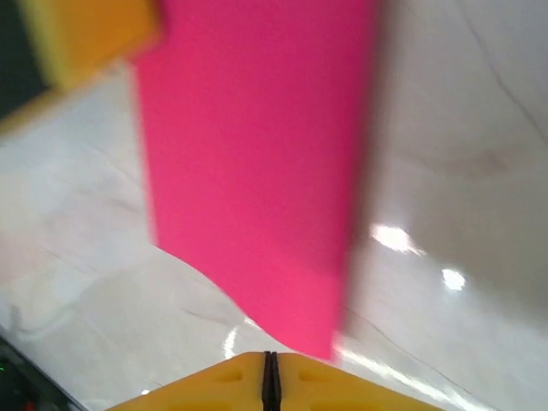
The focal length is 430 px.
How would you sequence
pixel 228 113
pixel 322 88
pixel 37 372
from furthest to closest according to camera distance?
pixel 37 372 → pixel 228 113 → pixel 322 88

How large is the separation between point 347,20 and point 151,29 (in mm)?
63

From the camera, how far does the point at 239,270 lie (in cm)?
15.0

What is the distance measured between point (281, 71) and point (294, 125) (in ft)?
0.046

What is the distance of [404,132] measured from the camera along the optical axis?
9.7 cm

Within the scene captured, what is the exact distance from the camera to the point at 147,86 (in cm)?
14.7

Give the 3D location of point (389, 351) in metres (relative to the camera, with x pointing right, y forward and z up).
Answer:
(0.033, 0.122, -0.041)

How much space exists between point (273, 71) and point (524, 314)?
0.270 ft

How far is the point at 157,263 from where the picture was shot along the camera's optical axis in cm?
18.5

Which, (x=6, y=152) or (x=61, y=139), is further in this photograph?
(x=6, y=152)

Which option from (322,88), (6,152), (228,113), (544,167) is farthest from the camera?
(6,152)

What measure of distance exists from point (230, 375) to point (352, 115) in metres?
0.064

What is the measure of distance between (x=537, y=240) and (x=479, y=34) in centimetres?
4.2

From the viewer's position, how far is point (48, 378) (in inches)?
15.08

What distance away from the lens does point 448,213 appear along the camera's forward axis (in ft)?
0.318

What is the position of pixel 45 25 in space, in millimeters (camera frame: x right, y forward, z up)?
(-56, 104, 44)

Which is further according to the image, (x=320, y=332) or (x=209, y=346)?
(x=209, y=346)

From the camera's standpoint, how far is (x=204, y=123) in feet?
0.446

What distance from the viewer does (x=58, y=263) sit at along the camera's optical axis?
26.1 cm

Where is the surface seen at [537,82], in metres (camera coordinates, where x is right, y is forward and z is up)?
(0.047, 0.078, 0.022)

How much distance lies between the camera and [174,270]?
178 mm

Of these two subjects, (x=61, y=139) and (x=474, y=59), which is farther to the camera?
(x=61, y=139)

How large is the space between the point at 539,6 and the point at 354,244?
6.6 cm
